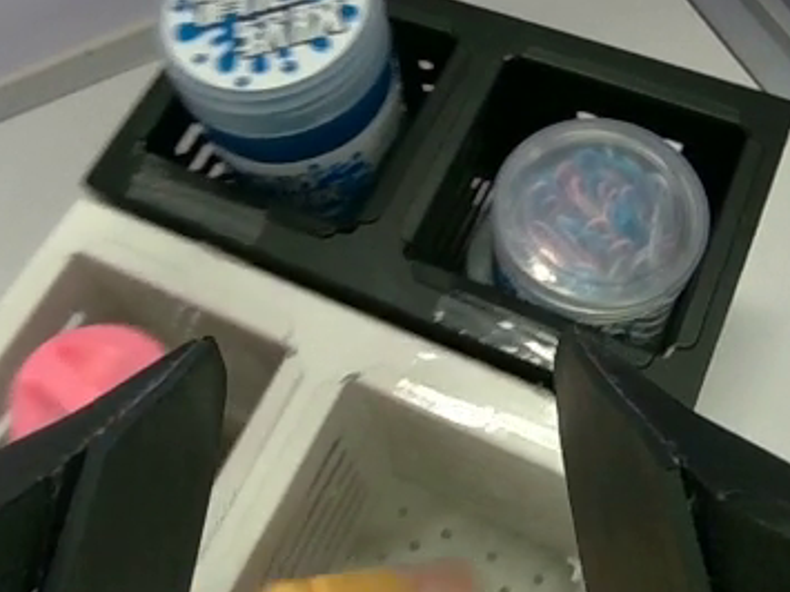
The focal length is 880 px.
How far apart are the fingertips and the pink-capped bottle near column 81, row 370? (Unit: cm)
approximately 9.3 centimeters

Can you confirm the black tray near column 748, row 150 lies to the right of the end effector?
yes

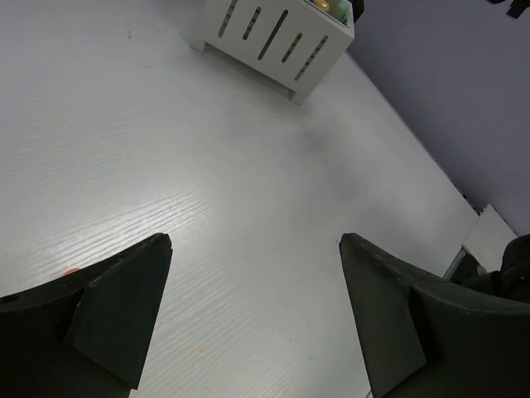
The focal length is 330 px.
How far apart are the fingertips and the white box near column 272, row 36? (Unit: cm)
approximately 36.7 centimeters

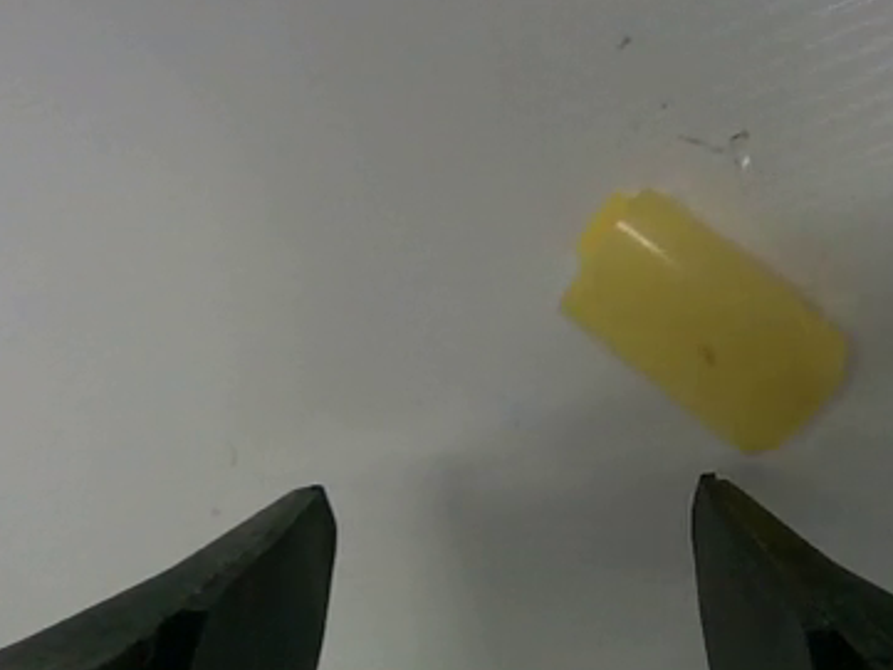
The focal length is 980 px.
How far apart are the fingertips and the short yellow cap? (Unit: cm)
approximately 4.3 centimeters

